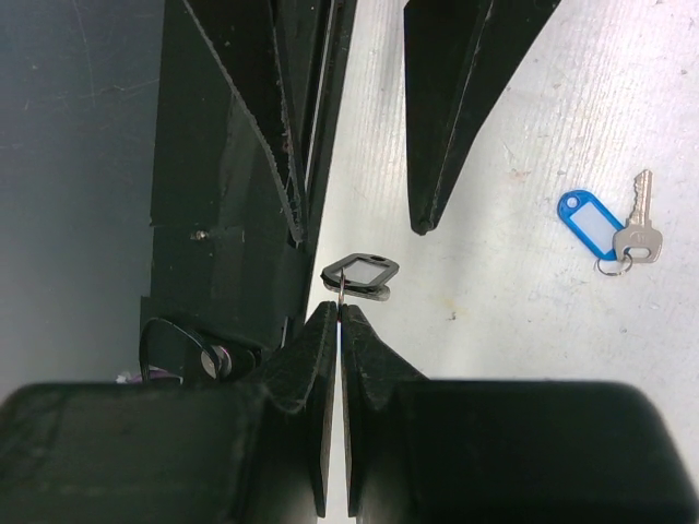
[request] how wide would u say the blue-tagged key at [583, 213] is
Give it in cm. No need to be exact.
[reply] 2 centimeters
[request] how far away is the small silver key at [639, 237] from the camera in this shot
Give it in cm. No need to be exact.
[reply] 25 centimeters
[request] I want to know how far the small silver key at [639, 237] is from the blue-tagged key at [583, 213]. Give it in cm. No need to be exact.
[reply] 3 centimeters
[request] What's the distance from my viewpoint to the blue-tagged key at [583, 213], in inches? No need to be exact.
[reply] 10 inches
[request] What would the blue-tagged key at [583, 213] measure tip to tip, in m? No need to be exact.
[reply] 0.04 meters
